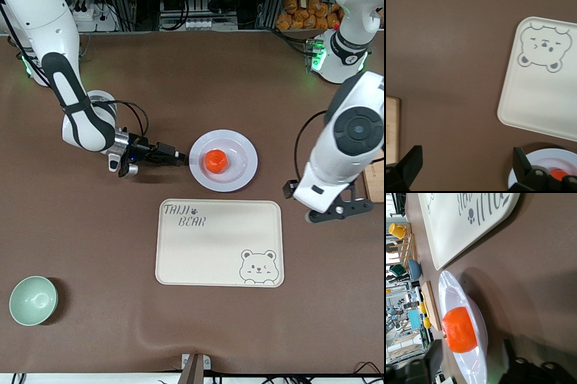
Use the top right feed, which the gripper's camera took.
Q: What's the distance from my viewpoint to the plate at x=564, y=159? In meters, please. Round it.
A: 0.39
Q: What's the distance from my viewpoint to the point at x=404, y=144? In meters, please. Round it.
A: 0.48
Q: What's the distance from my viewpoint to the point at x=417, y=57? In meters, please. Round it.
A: 0.41
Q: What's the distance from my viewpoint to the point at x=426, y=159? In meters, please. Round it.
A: 0.48
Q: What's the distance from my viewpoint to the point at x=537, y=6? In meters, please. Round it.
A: 0.35
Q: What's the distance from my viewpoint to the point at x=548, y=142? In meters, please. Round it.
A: 0.41
